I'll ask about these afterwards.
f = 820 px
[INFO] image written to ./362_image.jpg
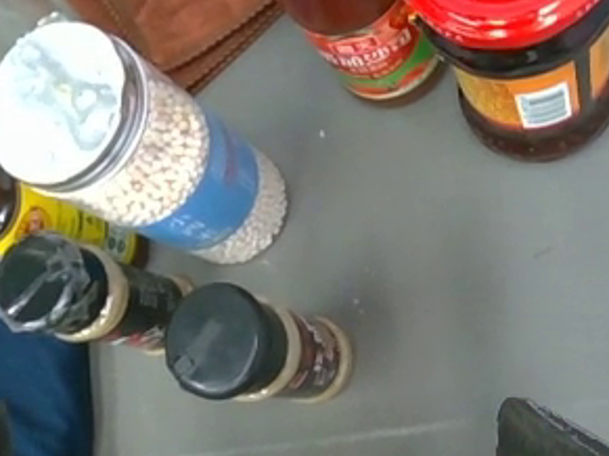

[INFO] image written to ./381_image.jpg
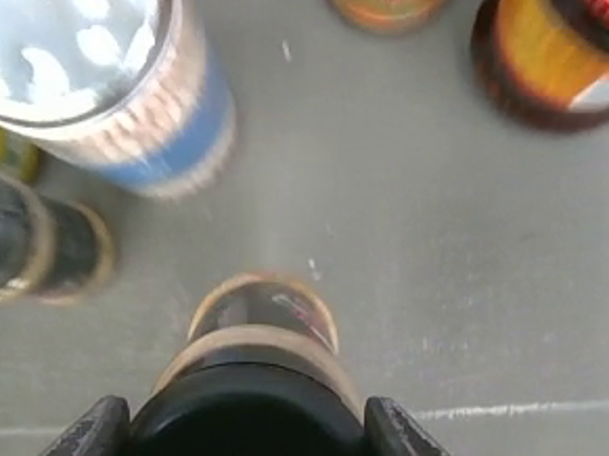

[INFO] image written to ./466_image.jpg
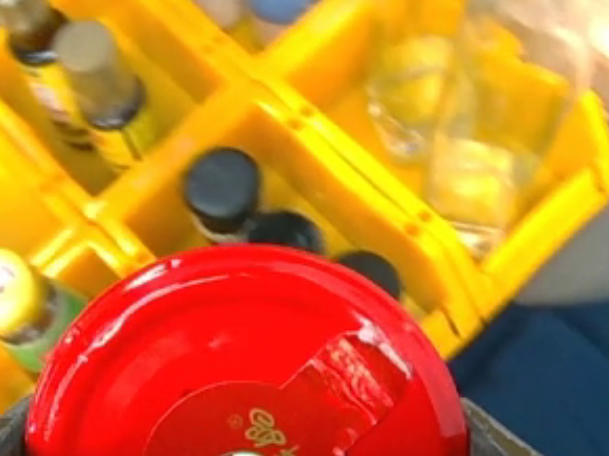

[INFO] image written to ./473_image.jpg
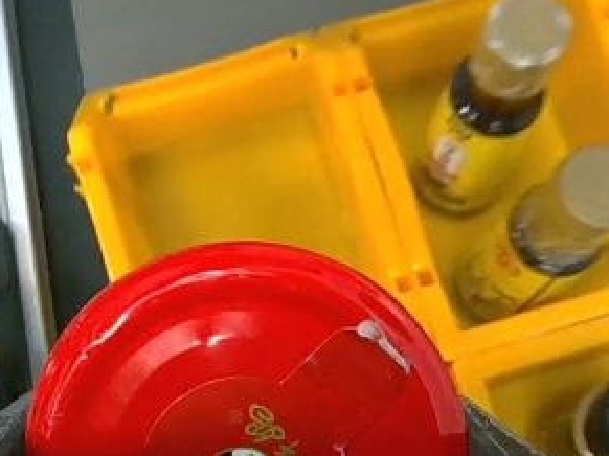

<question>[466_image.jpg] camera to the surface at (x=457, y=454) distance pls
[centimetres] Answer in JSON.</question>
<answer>{"value_cm": 11.6}</answer>
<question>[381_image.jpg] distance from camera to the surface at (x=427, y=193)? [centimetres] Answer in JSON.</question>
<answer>{"value_cm": 32.2}</answer>
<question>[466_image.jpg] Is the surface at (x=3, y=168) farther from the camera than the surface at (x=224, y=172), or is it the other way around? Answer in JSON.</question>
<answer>{"value": "surface at (x=3, y=168)"}</answer>
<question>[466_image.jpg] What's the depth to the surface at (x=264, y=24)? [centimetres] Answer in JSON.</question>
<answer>{"value_cm": 52.4}</answer>
